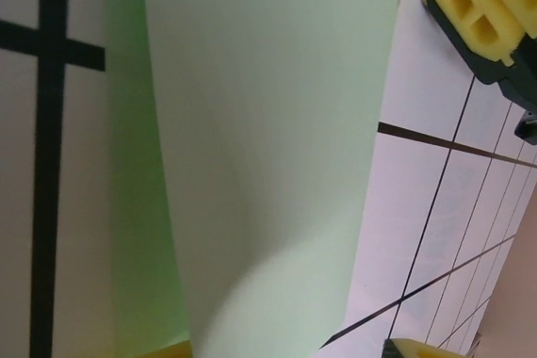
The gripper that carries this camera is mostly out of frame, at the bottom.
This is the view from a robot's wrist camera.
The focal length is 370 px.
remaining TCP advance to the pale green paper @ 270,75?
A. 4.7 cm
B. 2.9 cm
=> A.
